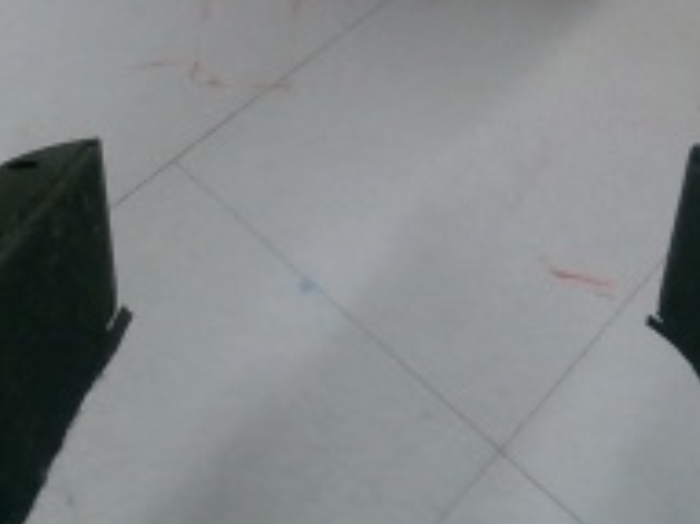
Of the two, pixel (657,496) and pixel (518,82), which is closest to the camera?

pixel (657,496)

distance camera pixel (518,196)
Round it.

7 inches

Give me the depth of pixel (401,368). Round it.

6 inches

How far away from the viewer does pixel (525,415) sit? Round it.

6 inches

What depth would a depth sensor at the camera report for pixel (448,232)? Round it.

7 inches

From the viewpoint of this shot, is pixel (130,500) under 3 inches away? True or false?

false

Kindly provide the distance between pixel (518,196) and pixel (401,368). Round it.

2 inches

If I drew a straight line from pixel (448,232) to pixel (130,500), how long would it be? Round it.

3 inches

